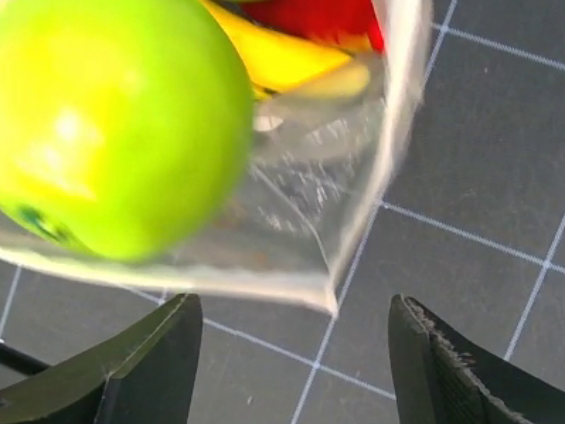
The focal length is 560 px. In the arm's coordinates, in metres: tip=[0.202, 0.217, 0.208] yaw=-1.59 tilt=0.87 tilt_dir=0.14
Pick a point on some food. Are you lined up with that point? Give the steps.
Food: pixel (104, 116)
Going straight down, the gripper lands at: (357, 265)
Gap right in the image ~ -0.038 m
Gap up in the image ~ 0.046 m
Image right, in the arm's axes = (cos(yaw), sin(yaw)) = (cos(-1.59), sin(-1.59)) = (-0.019, -1.000)
Image up, in the arm's axes = (-sin(yaw), cos(yaw)) = (1.000, -0.019)
Move = gap right * image right + gap up * image up = -0.038 * (-0.019, -1.000) + 0.046 * (1.000, -0.019) = (0.047, 0.037) m
Goal = tip + move = (0.202, 0.217) + (0.047, 0.037) = (0.249, 0.254) m
Distance to move = sqrt(0.047**2 + 0.037**2) = 0.060 m
Lined up (within 0.02 m)? 0.060 >= 0.02, so no
